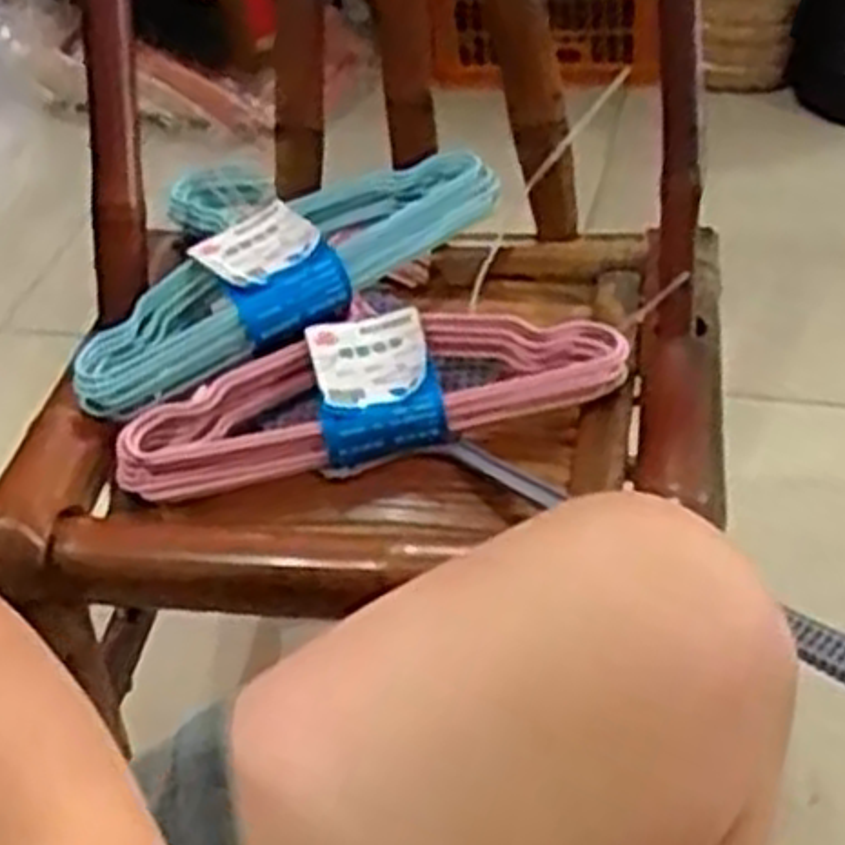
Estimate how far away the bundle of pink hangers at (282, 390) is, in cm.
73.4
